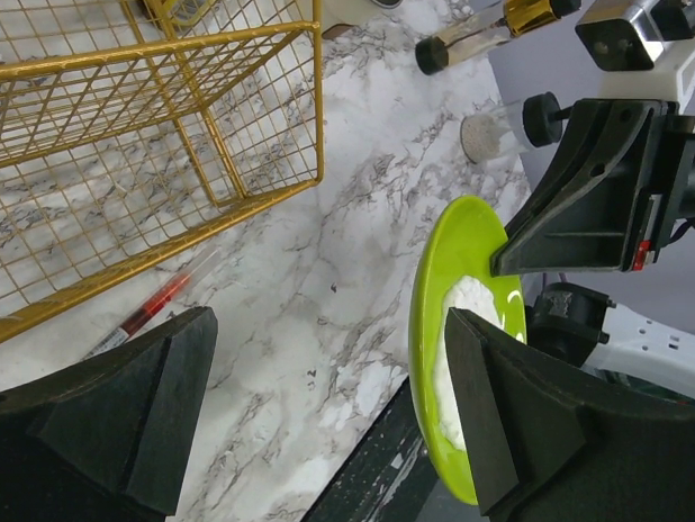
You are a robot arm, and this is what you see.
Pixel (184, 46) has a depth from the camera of 16.0 cm.
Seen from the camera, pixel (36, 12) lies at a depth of 26.1 cm.
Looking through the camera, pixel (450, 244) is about 22.5 cm away.
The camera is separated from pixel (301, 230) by 39.1 cm.
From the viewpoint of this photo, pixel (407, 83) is 51.0 cm away.
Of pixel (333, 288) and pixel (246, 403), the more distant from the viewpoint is pixel (333, 288).
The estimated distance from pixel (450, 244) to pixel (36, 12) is 27.8 cm.
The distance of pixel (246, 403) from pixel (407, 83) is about 38.8 cm.
